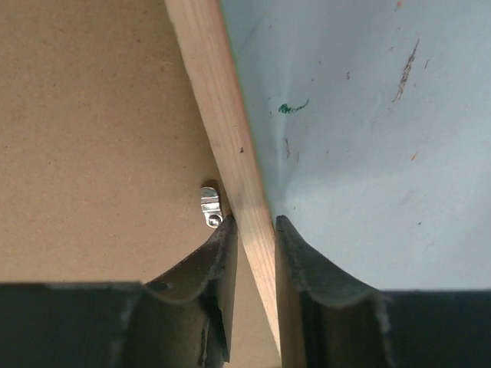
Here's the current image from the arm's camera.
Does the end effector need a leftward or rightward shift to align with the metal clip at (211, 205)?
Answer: Hmm, left.
